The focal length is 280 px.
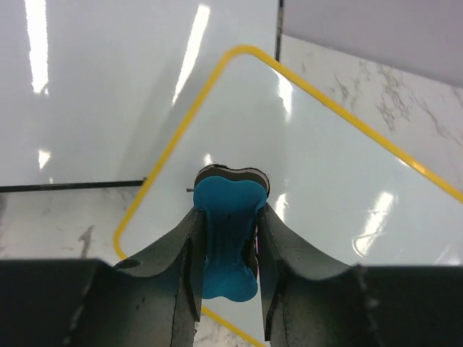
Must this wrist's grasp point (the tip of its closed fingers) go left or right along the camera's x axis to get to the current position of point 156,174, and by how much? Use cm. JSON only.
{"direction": "left", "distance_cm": 6.7}

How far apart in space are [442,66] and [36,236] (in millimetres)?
658

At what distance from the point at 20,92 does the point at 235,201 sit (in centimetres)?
21.6

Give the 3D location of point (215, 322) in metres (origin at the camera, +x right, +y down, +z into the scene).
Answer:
(-0.020, 0.147, 0.278)

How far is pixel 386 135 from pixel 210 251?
1.313 feet

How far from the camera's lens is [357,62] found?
1.573 ft

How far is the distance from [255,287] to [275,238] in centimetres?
6.0

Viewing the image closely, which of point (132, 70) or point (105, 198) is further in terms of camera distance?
point (105, 198)

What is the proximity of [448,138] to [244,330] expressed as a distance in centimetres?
46.6

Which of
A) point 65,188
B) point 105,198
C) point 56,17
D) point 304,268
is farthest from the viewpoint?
point 105,198

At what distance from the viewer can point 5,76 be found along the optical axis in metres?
0.223

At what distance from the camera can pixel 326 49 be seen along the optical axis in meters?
0.468

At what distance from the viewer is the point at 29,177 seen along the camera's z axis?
0.805 ft

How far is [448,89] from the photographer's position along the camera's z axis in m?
0.530

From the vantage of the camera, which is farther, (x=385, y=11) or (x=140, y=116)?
(x=385, y=11)

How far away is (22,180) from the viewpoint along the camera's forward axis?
0.800 ft

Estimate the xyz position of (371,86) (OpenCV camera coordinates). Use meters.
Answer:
(0.226, -0.146, 0.467)

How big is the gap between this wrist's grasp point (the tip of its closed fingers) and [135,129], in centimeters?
16.0

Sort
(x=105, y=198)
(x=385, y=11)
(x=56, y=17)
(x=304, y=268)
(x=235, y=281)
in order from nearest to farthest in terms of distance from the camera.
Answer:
(x=304, y=268) → (x=235, y=281) → (x=56, y=17) → (x=105, y=198) → (x=385, y=11)

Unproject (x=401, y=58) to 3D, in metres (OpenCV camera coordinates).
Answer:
(0.291, -0.203, 0.493)

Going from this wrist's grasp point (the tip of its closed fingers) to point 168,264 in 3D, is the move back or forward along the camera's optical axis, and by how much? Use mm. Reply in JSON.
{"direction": "back", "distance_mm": 76}

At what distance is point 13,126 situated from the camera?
0.763 feet

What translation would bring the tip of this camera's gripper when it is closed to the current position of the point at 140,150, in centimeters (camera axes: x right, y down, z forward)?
(-8.9, -4.2, 12.1)

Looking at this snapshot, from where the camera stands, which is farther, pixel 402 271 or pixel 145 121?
pixel 145 121

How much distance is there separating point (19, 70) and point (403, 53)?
0.542 metres

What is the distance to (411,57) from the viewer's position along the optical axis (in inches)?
19.29

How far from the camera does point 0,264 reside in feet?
0.109
